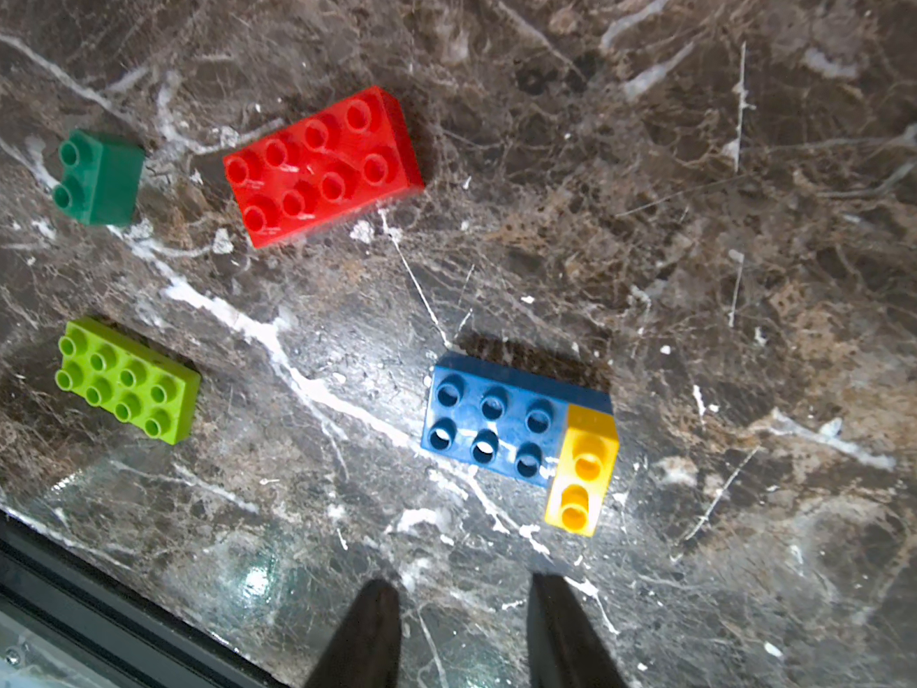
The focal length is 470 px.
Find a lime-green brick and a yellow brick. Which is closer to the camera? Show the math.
Lime-green brick: pixel (128, 381), depth ~ 20.8 cm
Yellow brick: pixel (589, 450), depth ~ 13.8 cm
Comparison: 13.8 < 20.8
Closer: yellow brick
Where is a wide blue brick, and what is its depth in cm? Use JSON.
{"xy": [496, 418], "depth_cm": 16.2}
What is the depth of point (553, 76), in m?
0.16
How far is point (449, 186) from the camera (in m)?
0.17
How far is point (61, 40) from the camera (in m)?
0.19
